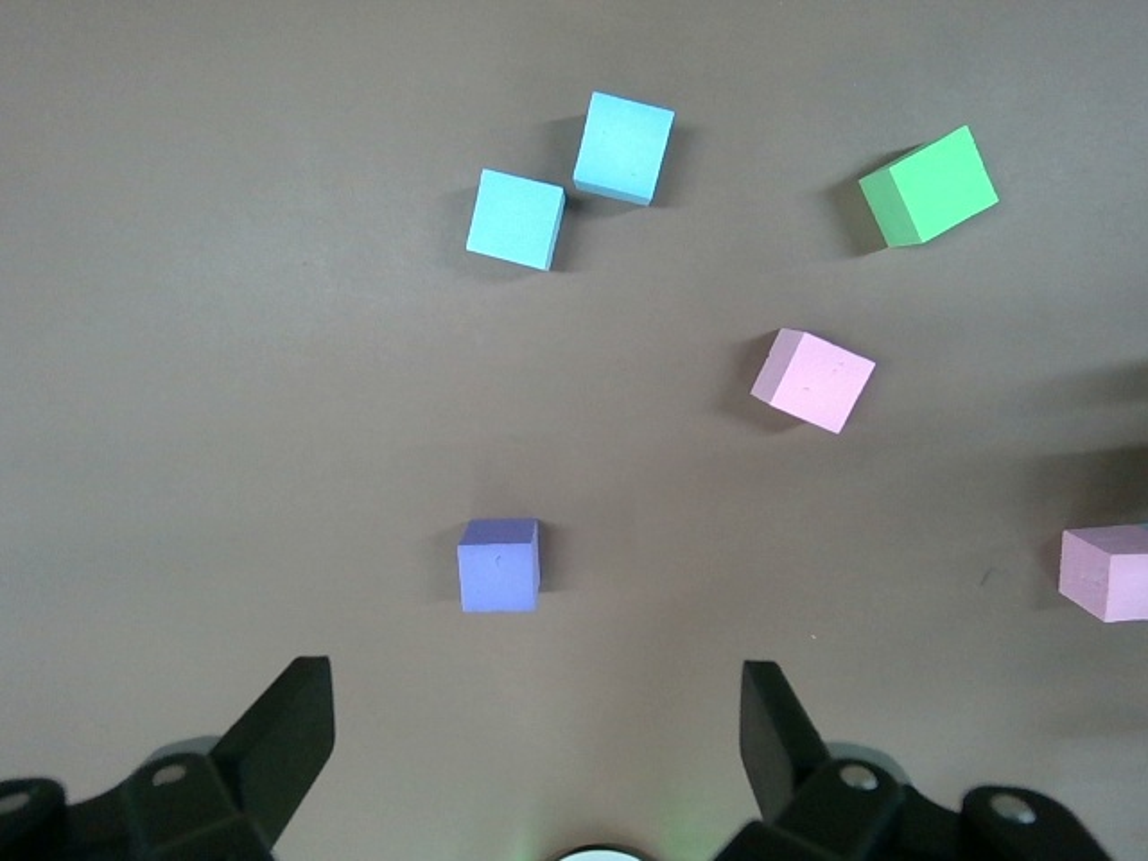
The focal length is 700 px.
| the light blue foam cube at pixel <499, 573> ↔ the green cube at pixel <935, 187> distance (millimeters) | 436 |
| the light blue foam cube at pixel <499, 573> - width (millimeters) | 64 |
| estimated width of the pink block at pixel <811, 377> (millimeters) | 76 |
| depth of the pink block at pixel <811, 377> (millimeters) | 522 |
